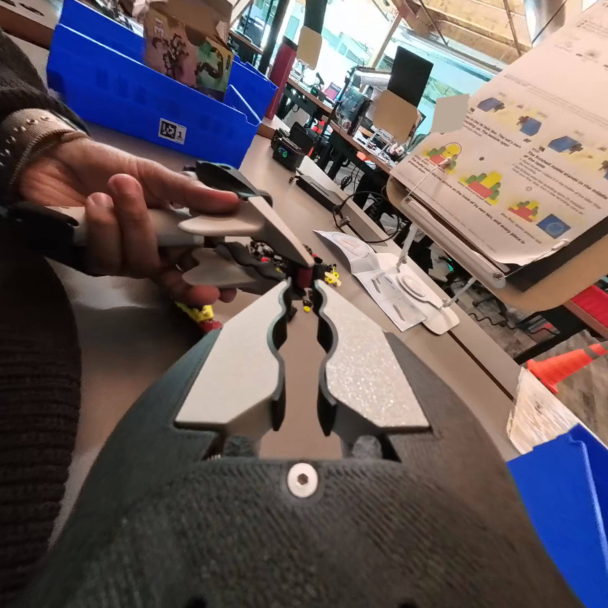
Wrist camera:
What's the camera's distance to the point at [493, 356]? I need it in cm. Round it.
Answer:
Close to 53 cm.
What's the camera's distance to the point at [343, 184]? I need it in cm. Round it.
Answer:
Close to 211 cm.
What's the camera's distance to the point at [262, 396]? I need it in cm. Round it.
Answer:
Close to 7 cm.
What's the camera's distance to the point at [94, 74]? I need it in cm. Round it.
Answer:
Close to 35 cm.
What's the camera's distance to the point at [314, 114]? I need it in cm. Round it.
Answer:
Close to 228 cm.
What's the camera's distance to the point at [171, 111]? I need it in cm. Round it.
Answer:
Close to 41 cm.
